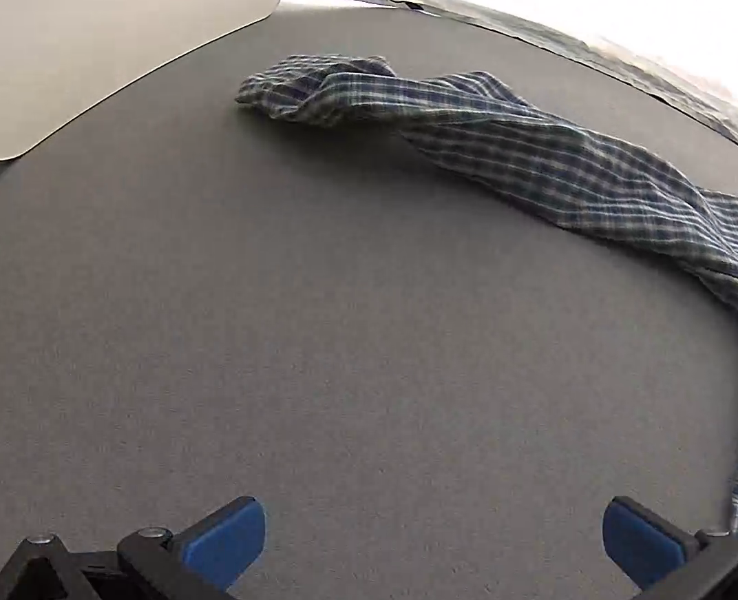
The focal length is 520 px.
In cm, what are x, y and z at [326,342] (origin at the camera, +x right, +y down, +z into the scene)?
(-1.7, 1.6, 20.2)

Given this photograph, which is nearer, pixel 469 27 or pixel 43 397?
pixel 43 397

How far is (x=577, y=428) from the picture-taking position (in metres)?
0.184

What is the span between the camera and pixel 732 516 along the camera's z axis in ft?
0.522

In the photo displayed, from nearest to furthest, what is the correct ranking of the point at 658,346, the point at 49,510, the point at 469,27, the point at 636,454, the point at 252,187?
the point at 49,510
the point at 636,454
the point at 658,346
the point at 252,187
the point at 469,27

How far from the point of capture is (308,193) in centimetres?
26.4

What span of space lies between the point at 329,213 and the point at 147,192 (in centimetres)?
10.4

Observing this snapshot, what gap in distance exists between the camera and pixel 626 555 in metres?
0.099

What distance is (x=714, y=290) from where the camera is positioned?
0.245 meters

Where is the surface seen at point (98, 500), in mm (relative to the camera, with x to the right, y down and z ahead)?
(-97, 65, 152)

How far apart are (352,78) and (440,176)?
76 mm

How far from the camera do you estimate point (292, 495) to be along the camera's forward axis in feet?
0.525

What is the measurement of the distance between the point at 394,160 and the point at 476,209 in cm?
5.8

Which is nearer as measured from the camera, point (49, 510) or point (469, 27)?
point (49, 510)

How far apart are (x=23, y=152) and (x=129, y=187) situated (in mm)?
124

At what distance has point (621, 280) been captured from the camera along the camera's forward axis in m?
0.245

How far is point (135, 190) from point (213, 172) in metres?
0.045

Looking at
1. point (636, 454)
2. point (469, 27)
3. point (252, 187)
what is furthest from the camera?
point (469, 27)

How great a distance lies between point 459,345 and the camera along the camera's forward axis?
0.206m

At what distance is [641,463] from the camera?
17.5 centimetres

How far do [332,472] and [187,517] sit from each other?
5.3 cm

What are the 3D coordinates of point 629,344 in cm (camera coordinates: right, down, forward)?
(12.0, 1.8, 21.6)
